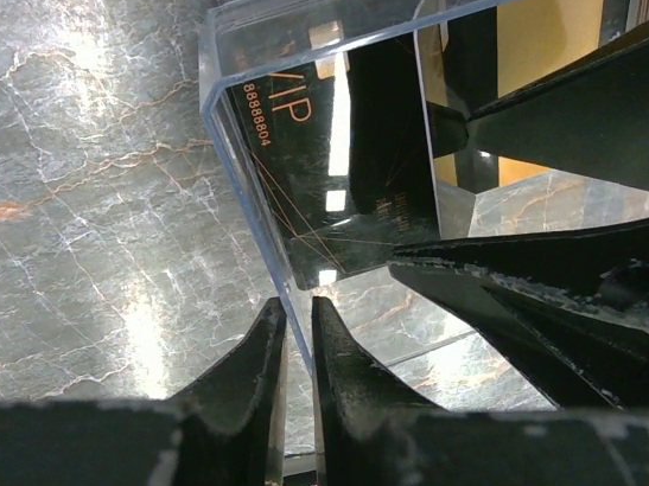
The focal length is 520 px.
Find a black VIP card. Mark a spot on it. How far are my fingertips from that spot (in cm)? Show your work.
Where the fingertips would meet: at (300, 308), depth ≈ 14.9 cm
Black VIP card: at (331, 125), depth ≈ 13.6 cm
Ahead = object depth − fingertip depth = 13.6 − 14.9 = -1.3 cm
Right of the fingertips ≈ 0.8 cm
Down from the fingertips ≈ -5.0 cm
Total distance = √(ahead² + right² + down²) = √((-1.3)² + 0.8² + (-5.0)²) = 5.2 cm
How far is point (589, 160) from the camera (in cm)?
14.5
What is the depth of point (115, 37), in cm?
14.1
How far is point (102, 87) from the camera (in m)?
0.15
